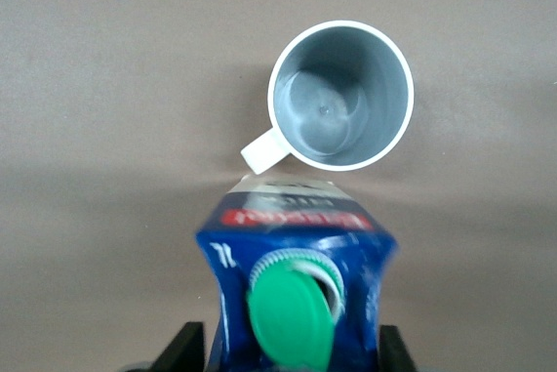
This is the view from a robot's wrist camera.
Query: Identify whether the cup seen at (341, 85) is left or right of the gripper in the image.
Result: right
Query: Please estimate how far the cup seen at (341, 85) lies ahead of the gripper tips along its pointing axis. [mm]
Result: 150 mm
